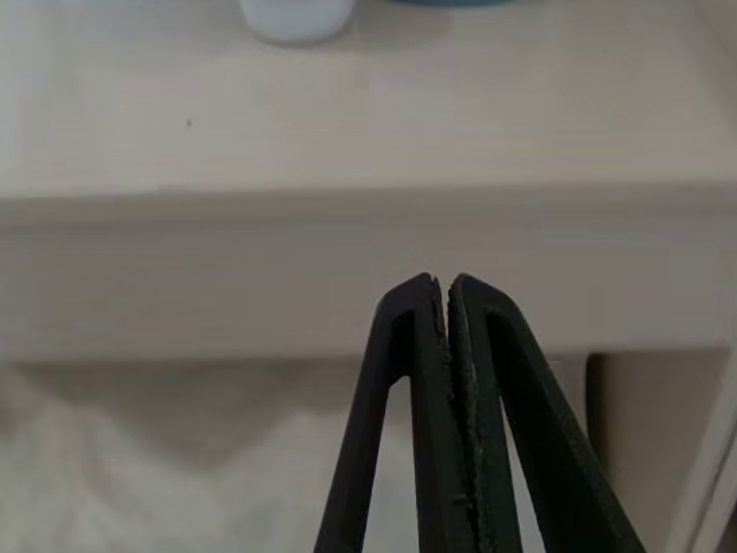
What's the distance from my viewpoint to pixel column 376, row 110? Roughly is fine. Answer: 42cm
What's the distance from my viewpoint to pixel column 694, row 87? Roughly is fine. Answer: 43cm
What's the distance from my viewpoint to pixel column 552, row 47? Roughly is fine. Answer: 47cm
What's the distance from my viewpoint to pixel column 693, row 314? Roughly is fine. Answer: 42cm
